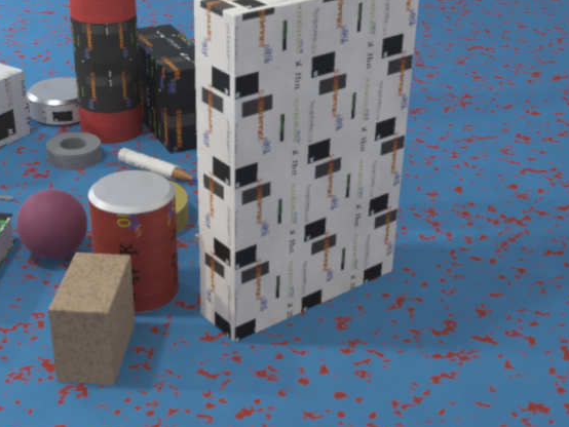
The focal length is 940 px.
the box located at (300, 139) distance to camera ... 74.9cm
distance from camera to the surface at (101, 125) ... 111.9cm
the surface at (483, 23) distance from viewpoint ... 156.5cm
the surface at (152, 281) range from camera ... 81.7cm
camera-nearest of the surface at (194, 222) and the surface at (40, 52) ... the surface at (194, 222)
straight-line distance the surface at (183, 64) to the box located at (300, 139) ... 37.4cm
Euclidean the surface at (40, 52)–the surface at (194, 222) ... 55.4cm
